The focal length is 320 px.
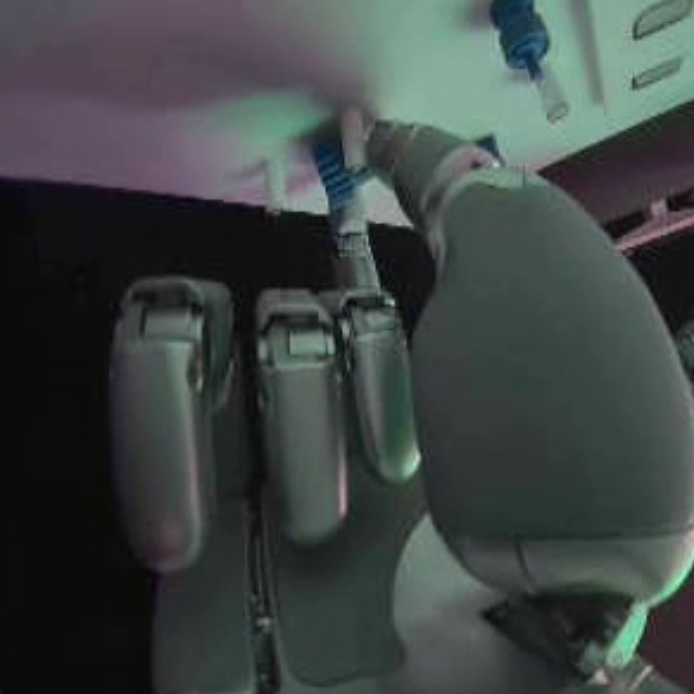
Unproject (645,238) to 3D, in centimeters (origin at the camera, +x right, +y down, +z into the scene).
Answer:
(127.1, -31.4, 94.1)

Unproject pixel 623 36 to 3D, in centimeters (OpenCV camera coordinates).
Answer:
(8.8, -7.9, 5.5)

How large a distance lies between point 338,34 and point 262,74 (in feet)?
0.087

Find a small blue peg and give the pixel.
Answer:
(338, 172)

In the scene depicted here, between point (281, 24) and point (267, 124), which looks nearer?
point (281, 24)

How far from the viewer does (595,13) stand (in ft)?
0.167

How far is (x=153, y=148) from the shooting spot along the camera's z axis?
0.106m

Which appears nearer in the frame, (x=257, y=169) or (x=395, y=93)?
(x=395, y=93)

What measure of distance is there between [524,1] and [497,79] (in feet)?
0.130

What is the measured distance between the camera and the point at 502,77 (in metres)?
0.092

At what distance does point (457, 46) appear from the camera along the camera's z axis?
0.256 ft

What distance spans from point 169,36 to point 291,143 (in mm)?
63

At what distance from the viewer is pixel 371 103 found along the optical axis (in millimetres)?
104

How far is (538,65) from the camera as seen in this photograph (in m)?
0.062

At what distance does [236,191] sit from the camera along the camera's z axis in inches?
5.86

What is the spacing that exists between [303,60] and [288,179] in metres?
0.068

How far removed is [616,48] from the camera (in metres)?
0.061

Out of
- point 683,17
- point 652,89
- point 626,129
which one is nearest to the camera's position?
point 683,17
